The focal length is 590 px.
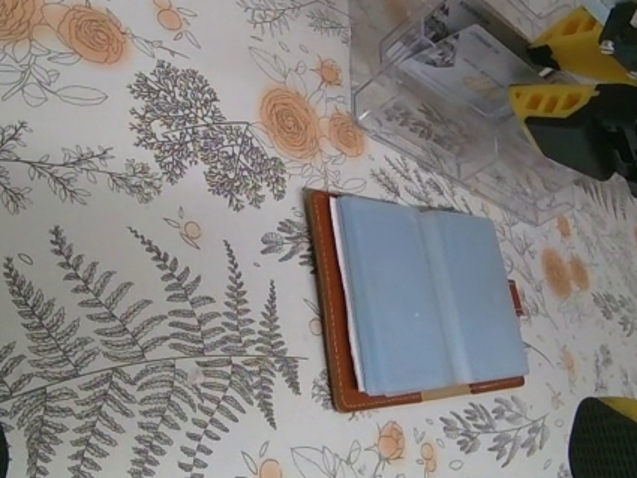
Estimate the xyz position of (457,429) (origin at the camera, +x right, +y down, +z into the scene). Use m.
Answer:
(0.072, 0.099, 0.315)

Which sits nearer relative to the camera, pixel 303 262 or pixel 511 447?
pixel 303 262

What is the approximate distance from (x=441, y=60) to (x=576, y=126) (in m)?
0.085

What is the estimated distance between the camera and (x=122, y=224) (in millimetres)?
214

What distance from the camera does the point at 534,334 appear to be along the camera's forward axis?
40.1cm

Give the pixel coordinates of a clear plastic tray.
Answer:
[447,29]

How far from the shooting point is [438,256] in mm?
327

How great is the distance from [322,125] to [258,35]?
0.058 m

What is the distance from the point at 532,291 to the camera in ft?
1.374

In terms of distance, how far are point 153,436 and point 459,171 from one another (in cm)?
27.0

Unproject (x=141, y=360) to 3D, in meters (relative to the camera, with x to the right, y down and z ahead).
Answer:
(-0.063, 0.043, 0.204)

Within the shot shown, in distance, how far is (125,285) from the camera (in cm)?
20.8

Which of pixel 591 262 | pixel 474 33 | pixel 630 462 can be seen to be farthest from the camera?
pixel 591 262

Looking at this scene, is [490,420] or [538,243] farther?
[538,243]

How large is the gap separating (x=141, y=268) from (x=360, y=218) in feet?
0.387

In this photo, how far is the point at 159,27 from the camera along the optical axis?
0.836 feet

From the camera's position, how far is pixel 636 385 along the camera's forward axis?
0.487 metres

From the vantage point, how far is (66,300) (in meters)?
0.192
